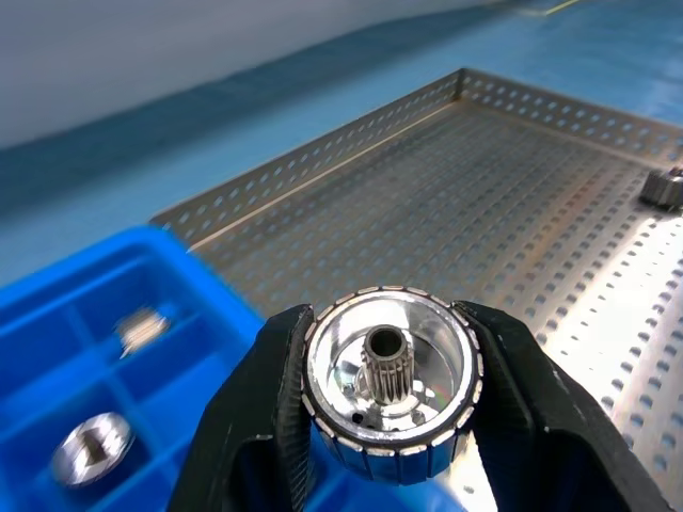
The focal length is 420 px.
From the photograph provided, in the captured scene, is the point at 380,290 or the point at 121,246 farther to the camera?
the point at 121,246

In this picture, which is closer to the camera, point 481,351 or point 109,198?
point 481,351

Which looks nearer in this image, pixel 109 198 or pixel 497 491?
pixel 497 491

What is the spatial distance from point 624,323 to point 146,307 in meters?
0.30

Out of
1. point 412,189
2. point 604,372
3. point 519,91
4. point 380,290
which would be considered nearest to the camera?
point 380,290

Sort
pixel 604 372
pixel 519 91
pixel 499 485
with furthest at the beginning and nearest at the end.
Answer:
pixel 519 91 → pixel 604 372 → pixel 499 485

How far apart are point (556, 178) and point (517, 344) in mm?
356

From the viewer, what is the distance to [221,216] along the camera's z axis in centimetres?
34.7

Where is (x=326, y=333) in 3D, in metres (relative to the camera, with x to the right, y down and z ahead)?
(-0.003, 0.016, 0.092)

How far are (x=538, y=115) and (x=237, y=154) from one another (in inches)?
12.77

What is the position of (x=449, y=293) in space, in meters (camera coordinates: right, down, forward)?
(0.073, 0.024, 0.284)

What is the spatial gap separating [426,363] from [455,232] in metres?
0.25

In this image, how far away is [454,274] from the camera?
29.7cm

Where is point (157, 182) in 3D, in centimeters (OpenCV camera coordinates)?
(-17.1, -7.1, 39.2)

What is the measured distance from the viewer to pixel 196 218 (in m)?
0.34

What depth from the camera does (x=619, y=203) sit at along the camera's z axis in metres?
0.35

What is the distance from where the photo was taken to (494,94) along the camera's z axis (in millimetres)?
491

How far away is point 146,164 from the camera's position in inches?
16.30

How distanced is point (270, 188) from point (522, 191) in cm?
22.0

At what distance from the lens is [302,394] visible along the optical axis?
0.08 meters

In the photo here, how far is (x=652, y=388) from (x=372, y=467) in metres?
0.23

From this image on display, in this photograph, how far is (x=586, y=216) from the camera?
34.0cm

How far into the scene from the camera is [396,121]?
17.87 inches
